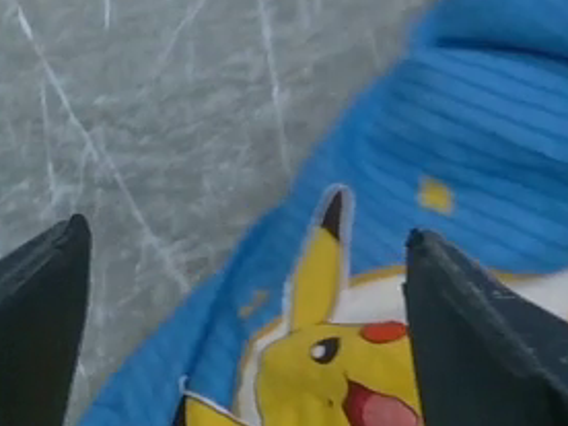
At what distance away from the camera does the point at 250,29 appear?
73.0 cm

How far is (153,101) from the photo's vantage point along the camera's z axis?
2.176ft

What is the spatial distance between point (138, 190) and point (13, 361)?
0.527 meters

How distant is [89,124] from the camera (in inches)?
24.97

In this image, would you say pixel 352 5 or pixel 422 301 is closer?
pixel 422 301

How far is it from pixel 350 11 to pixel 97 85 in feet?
0.900

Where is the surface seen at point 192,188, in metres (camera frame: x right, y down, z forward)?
(-0.073, -0.021, 0.647)

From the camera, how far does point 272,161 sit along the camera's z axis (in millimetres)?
687

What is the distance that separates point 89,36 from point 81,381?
28.4cm

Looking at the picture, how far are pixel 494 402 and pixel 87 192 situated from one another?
1.807 feet

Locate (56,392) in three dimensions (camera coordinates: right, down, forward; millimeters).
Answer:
(-36, 28, 130)

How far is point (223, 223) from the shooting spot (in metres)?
0.647

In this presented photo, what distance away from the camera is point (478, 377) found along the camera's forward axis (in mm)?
99

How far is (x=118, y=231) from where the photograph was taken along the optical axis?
61.0 centimetres

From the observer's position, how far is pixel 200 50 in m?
0.701

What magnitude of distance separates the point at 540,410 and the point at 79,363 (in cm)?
52.3

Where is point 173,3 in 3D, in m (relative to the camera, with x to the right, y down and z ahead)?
(-0.099, -0.189, 0.710)

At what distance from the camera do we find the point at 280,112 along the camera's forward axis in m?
0.708

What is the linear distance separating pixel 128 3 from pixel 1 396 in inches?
24.78
